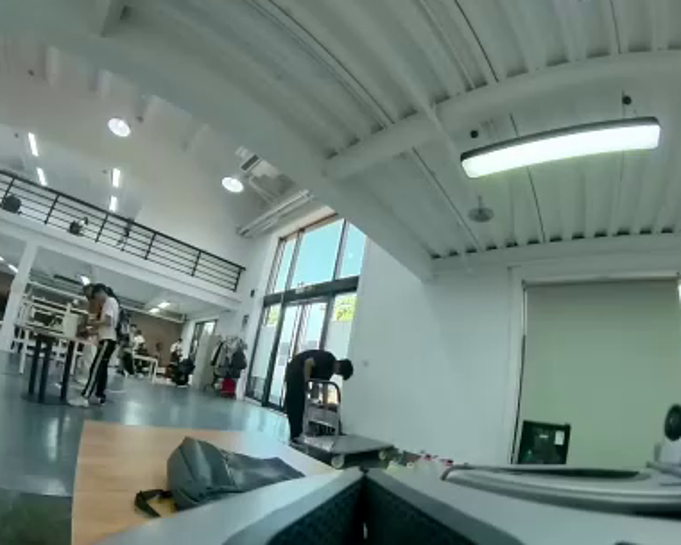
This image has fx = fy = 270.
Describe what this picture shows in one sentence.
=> A wide, tilted view of a bright, high-ceilinged indoor space with a dark bag on a wooden surface in front, a person bending over beside a cart near tall windows, and other people standing at a table on the left.
Please tell me whether the backpack at (221, 467) or the spot at (561, 285) is farther from the camera.
=> The spot at (561, 285).
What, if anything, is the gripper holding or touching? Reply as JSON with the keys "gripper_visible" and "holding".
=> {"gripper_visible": false, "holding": null}
For this image, is the camera closer to the spot at (379, 438) or not, when compared with the spot at (583, 271)? (yes/no)
=> No.
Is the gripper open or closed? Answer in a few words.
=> Can't tell; no gripper is clearly visible.
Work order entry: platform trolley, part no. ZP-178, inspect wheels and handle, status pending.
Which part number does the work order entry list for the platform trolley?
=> ZP-178
